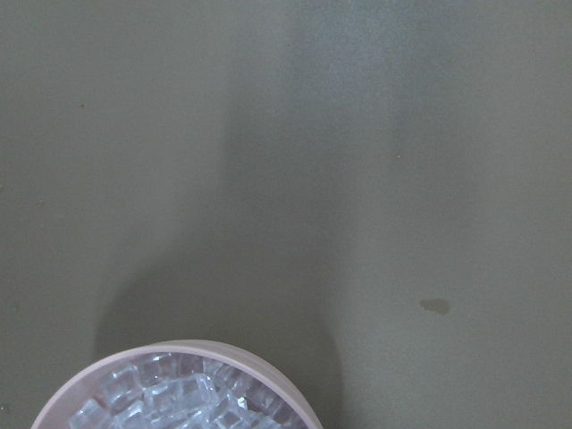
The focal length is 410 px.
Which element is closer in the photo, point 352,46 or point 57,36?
point 352,46

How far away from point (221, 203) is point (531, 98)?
0.808 ft

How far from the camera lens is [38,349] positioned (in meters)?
0.35

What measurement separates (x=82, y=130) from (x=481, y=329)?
0.35 metres

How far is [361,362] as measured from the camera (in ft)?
1.04

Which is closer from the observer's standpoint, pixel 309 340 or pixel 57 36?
pixel 309 340

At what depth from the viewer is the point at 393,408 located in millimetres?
316

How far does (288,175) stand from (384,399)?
18.8 centimetres

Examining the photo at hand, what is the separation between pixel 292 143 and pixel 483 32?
164 millimetres

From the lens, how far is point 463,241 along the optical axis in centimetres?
31.0

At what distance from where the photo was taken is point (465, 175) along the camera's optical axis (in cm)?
30.9

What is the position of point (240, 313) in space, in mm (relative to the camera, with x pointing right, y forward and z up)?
(-37, 329, -80)

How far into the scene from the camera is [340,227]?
0.32 metres

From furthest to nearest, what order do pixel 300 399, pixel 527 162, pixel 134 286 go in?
pixel 134 286 → pixel 527 162 → pixel 300 399

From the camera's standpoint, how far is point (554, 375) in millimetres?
303

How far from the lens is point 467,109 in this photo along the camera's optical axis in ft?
1.01

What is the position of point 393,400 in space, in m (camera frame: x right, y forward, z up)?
(0.081, 0.316, -0.144)

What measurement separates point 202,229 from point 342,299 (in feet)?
0.41

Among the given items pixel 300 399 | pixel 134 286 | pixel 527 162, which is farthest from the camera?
pixel 134 286

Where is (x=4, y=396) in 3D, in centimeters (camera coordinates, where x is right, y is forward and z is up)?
(-24.3, 35.3, -15.8)

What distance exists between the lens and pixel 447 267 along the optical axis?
12.25 inches

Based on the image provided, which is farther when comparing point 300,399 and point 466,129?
point 466,129

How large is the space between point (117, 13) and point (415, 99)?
0.25m
